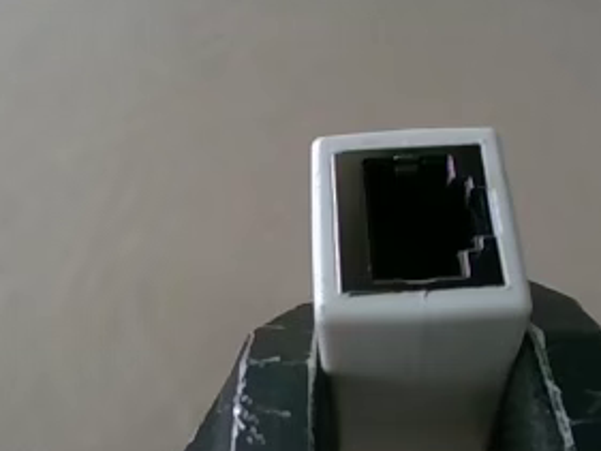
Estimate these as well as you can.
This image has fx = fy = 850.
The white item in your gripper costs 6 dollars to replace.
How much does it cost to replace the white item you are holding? It costs 6 dollars to replace.
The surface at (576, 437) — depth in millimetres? 65 mm
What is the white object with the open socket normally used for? Connecting network cables
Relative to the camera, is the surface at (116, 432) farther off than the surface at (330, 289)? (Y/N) Y
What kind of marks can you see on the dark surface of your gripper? Pale scratches and scuffs
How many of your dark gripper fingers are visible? Two
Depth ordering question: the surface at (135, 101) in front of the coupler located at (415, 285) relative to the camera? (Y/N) N
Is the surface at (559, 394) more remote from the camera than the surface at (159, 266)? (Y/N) N
